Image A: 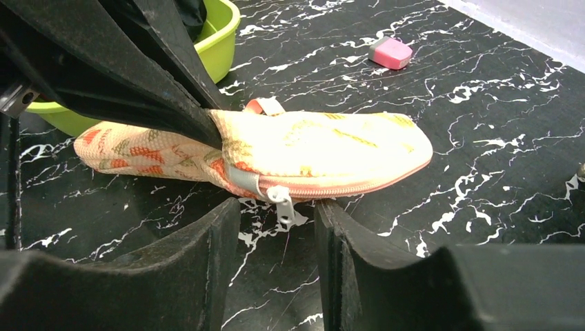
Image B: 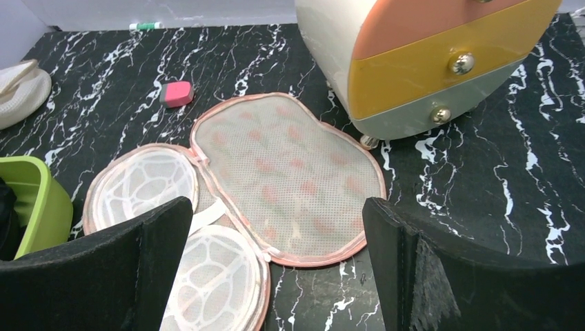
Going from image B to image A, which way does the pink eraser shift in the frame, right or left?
right
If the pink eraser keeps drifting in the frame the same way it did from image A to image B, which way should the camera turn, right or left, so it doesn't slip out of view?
left
